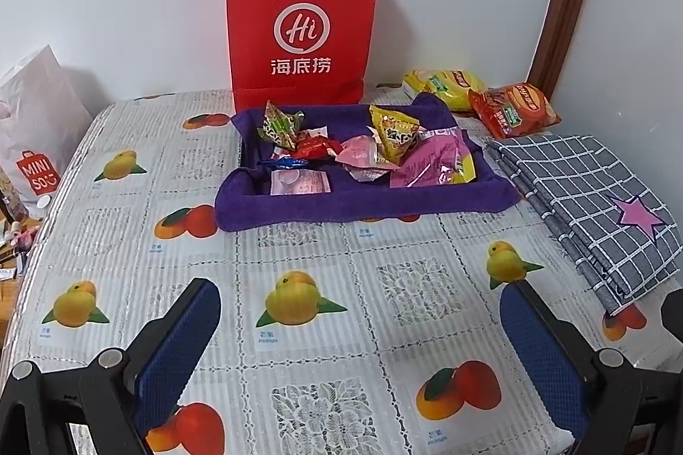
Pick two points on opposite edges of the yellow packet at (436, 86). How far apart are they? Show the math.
Real size ≈ 13.1 cm
Endpoints: (403, 79), (469, 93)
Apparent size = sqrt((469 - 403)^2 + (93 - 79)^2) = 67 px
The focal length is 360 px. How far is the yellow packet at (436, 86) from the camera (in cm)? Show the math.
Depth = focal length * real size / apparent size = 360 * 13.1 / 67 = 70.4 cm
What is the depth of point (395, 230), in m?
0.421
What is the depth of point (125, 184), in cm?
42.3
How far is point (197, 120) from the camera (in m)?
0.565
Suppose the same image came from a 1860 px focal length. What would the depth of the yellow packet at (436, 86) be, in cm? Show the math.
Depth = focal length * real size / apparent size = 1860 * 13.1 / 67 = 363.7 cm
